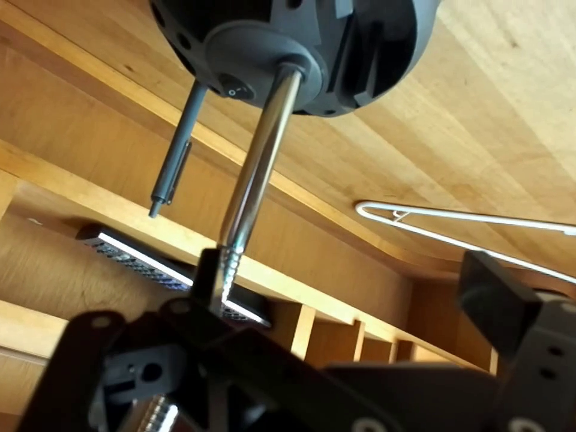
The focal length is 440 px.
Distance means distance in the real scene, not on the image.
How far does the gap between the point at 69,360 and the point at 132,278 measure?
38.6cm

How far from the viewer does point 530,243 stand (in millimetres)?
555

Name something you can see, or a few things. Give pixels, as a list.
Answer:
- dark pen [174,155]

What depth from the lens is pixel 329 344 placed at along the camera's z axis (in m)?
0.468

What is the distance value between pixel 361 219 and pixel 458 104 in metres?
0.273

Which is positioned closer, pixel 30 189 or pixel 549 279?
pixel 30 189

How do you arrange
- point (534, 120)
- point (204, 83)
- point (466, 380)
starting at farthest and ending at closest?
point (534, 120) → point (204, 83) → point (466, 380)

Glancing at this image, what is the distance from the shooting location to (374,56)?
25.9cm

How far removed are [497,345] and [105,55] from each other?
0.403 meters

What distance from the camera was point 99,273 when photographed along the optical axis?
17.07 inches

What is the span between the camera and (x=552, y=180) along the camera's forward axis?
1.384 ft

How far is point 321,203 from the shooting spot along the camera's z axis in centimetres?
58.6

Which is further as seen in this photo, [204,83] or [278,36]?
[204,83]

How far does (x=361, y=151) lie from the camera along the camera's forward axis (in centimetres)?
45.3

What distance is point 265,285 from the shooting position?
0.390 metres

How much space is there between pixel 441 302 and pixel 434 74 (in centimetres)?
46.8

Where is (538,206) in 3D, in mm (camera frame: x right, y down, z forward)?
(253, -9, 468)

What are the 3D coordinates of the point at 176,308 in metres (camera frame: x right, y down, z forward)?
(-0.029, 0.024, 0.112)
